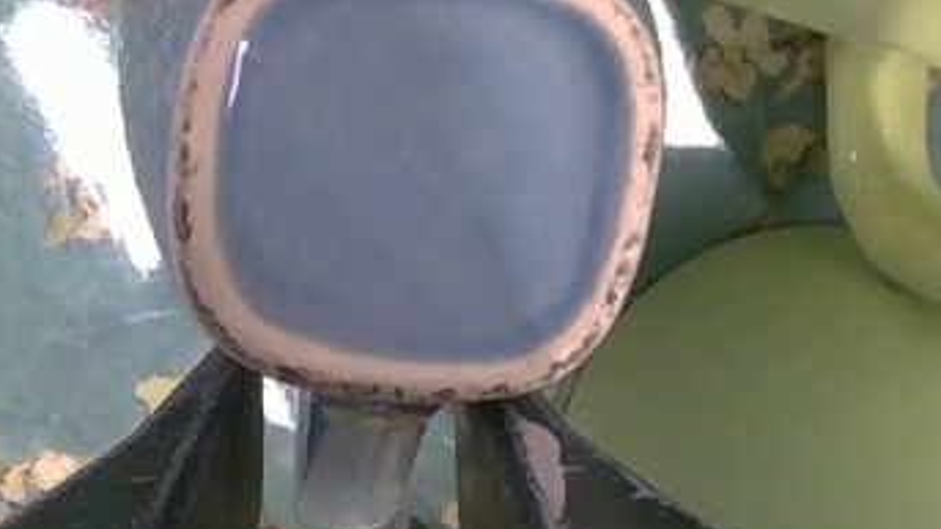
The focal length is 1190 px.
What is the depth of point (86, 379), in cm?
20.2
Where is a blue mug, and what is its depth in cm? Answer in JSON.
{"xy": [388, 45], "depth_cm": 9.2}
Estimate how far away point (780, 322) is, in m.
0.170
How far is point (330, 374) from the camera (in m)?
0.102
